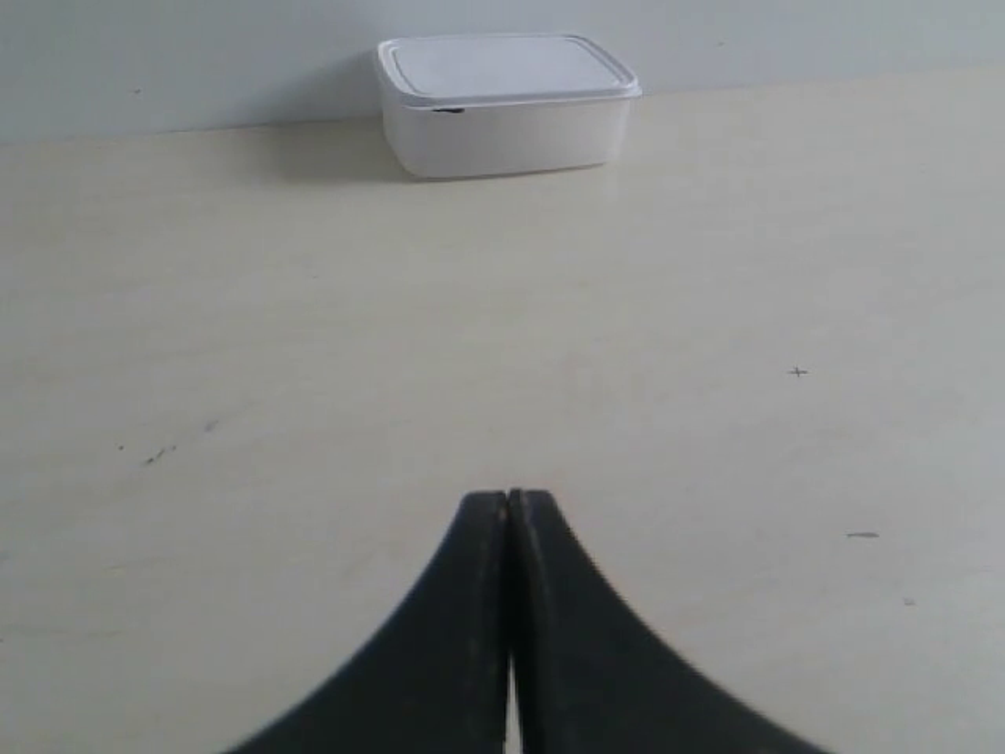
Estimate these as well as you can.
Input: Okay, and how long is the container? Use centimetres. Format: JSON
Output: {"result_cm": 18.4}
